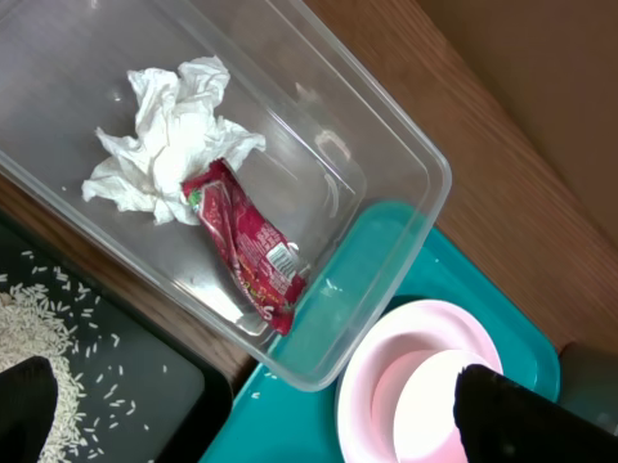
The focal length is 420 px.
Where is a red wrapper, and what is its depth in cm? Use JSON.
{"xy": [260, 257], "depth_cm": 31.8}
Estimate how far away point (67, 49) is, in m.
0.30
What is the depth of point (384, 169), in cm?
34.2
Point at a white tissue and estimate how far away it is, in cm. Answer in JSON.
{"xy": [186, 139], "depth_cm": 27.6}
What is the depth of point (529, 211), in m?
0.47
